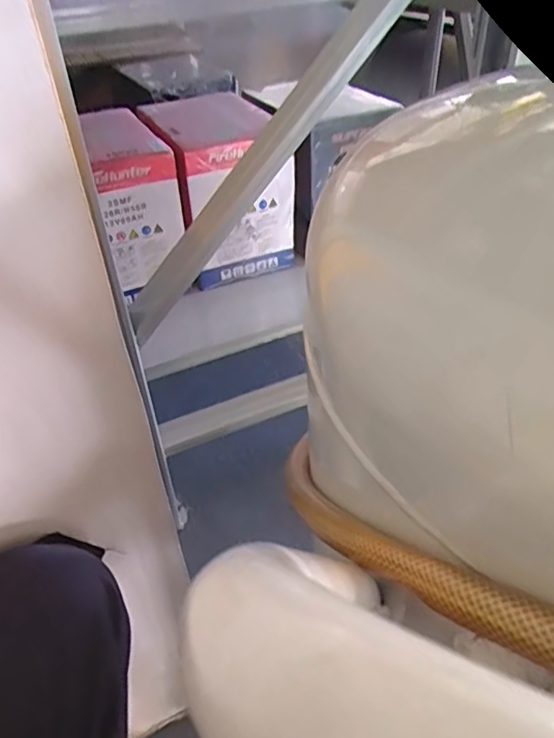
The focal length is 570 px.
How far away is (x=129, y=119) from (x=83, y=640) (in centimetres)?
87.7

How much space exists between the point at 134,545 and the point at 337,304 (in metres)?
0.335

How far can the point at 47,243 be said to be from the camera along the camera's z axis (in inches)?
13.64

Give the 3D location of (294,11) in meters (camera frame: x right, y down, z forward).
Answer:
(0.043, -0.865, 1.385)

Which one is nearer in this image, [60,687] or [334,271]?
[334,271]

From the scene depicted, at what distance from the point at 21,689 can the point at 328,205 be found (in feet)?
1.104

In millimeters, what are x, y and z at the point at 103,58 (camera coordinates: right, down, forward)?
(-369, -662, 1217)

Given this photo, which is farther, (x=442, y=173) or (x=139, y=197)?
(x=139, y=197)

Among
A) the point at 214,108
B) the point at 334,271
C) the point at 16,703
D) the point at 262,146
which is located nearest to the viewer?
the point at 334,271

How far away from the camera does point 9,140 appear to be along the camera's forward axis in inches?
14.70

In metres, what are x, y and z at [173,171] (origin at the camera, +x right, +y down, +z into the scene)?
(-0.153, -0.291, 0.845)

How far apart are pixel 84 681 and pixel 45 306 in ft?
0.807

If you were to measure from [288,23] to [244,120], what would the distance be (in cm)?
52.6

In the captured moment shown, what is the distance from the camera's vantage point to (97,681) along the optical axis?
36.8 centimetres

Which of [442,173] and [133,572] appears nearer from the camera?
[442,173]

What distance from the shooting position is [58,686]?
14.03 inches

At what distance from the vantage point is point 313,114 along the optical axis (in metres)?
0.646

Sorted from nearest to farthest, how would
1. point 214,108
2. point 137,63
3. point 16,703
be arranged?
point 16,703 < point 214,108 < point 137,63

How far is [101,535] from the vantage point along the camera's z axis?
461 millimetres

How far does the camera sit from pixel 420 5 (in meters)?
1.341

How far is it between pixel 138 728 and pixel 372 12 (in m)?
0.881

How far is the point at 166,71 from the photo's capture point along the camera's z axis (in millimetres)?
1406

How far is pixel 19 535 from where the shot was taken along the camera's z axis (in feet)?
1.399
